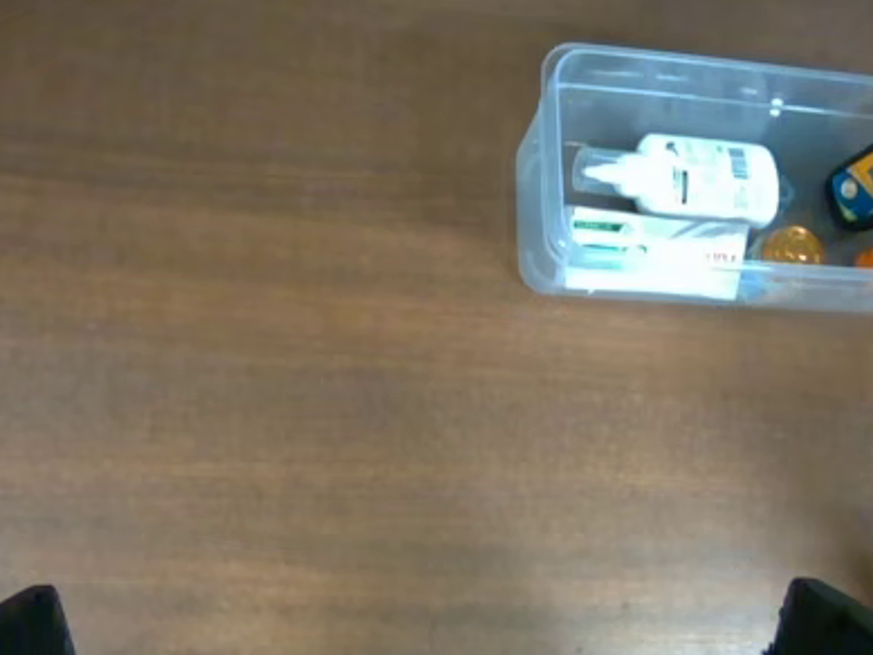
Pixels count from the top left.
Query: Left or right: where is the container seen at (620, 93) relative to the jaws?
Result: right
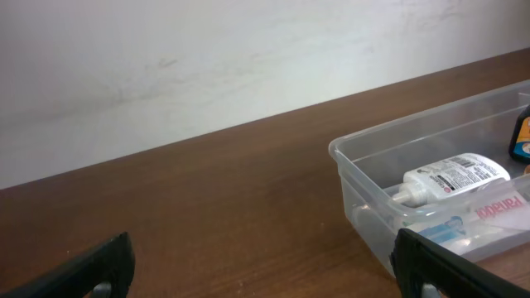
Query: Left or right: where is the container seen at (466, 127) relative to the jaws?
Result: right
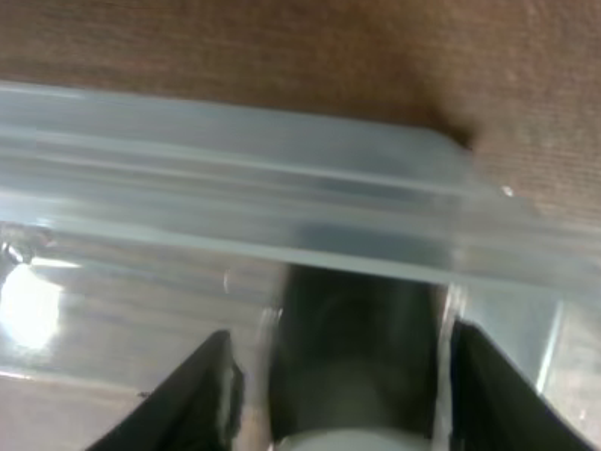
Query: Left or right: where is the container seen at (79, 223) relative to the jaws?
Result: left
